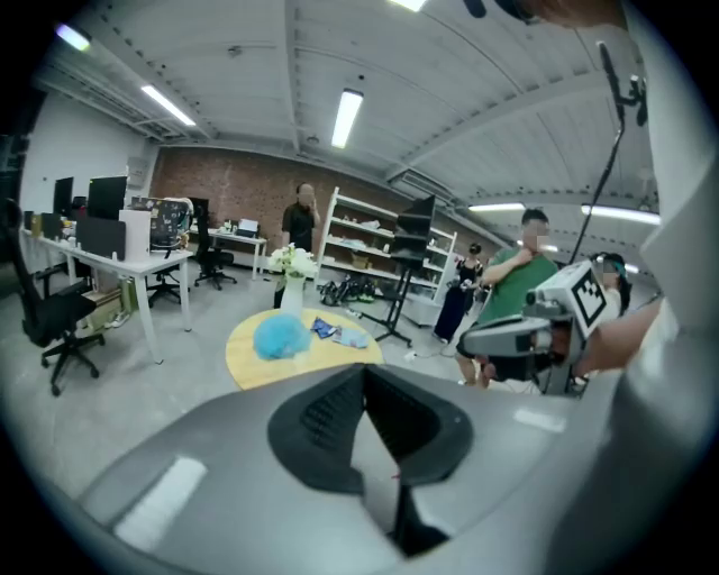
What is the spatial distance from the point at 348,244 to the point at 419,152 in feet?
6.804

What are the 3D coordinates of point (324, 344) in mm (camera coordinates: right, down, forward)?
(-148, 258, 652)

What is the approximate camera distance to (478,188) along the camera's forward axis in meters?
2.849

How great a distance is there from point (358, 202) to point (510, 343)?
334.7 centimetres

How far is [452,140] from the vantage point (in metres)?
1.648

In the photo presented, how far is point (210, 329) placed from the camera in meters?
1.346

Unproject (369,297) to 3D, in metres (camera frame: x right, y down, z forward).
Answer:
(0.165, 0.335, 3.401)

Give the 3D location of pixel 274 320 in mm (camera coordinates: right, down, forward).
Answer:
(-298, 139, 543)

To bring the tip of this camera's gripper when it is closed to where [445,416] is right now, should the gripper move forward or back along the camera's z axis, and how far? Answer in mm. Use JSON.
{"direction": "back", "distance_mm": 61}

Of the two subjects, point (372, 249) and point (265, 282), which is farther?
point (372, 249)

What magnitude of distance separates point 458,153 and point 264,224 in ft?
12.736

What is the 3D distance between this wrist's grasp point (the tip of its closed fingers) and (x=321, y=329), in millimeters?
644

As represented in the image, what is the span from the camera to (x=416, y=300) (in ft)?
9.866

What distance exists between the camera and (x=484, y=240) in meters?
4.894

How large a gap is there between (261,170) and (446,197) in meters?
4.193

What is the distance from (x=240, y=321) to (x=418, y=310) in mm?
2668

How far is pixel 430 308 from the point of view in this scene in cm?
281.7

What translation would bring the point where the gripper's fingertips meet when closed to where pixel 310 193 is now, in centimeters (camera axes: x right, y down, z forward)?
(-57.3, -103.1, 164.1)

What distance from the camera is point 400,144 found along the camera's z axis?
235.5cm

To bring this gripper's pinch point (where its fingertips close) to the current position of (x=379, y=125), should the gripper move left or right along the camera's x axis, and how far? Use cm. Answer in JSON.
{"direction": "right", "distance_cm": 26.3}

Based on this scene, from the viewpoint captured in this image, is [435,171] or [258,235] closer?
[435,171]

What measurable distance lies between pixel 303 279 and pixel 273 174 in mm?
3747

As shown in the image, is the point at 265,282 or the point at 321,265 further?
the point at 321,265

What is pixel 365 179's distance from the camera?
3.618m

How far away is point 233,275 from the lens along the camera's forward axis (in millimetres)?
2800
